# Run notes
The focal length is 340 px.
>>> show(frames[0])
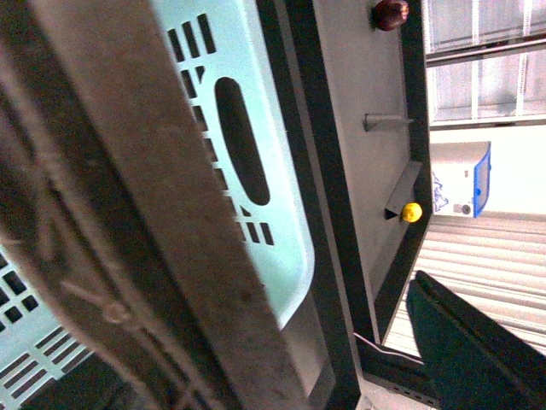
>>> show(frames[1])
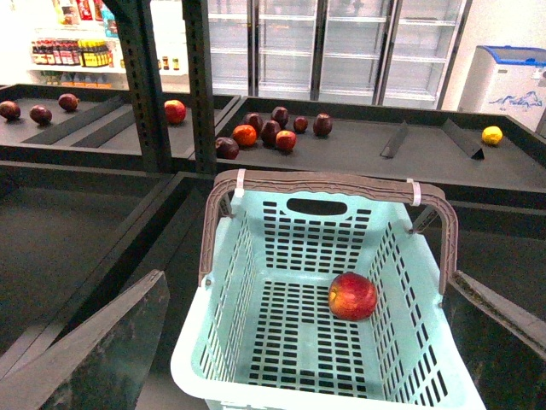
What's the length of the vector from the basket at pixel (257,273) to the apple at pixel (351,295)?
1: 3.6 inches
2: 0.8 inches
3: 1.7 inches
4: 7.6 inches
4: 7.6 inches
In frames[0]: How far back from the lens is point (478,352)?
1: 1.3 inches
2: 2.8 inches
2: 2.8 inches
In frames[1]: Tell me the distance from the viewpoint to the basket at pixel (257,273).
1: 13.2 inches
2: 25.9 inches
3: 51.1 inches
2: 25.9 inches
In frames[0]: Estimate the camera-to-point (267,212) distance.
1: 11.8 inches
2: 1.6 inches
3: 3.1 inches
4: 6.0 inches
1: 11.8 inches
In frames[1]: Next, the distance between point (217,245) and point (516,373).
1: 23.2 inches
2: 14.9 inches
2: 14.9 inches
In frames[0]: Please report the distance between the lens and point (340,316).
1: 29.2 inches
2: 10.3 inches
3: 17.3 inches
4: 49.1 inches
1: 29.2 inches
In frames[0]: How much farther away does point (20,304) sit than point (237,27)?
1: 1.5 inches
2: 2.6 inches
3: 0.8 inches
2: 2.6 inches
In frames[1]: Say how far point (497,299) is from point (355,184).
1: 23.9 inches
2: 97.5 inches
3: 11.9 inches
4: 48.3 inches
3: 11.9 inches
